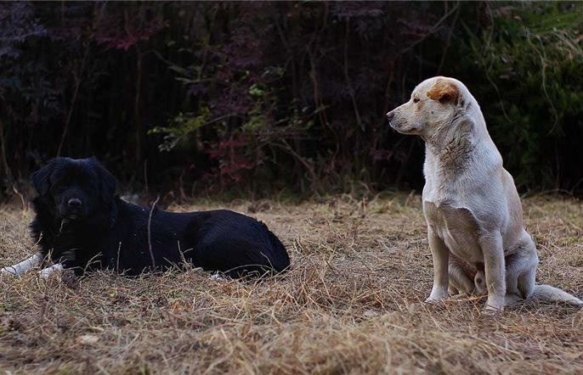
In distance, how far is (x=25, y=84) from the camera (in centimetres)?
891

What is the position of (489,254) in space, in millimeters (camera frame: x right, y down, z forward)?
(994, 340, 3910)

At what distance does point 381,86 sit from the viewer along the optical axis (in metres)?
8.77

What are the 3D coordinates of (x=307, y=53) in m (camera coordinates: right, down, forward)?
(0.18, -1.52, 8.77)

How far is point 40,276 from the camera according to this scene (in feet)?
13.8

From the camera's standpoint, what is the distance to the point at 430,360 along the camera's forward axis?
2.81 m

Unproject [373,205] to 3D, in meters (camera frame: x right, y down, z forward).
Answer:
(0.81, 0.18, 7.72)

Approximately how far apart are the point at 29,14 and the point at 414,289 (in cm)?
615

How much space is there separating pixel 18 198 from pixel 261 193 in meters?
2.71

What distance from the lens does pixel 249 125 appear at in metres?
8.64

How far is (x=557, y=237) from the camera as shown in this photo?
19.8ft

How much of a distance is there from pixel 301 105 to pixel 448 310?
5362 millimetres

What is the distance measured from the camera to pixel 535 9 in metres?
9.20

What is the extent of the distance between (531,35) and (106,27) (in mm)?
4838

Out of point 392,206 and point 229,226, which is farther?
point 392,206

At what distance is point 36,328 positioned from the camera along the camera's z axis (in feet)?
11.0

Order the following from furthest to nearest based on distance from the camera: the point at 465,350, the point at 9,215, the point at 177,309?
the point at 9,215
the point at 177,309
the point at 465,350

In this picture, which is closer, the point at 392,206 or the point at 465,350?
the point at 465,350

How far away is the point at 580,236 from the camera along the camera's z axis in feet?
20.0

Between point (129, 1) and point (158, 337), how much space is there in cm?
652

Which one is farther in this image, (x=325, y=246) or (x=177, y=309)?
(x=325, y=246)

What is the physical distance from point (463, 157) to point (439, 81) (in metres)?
0.42

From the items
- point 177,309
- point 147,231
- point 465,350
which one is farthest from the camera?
point 147,231
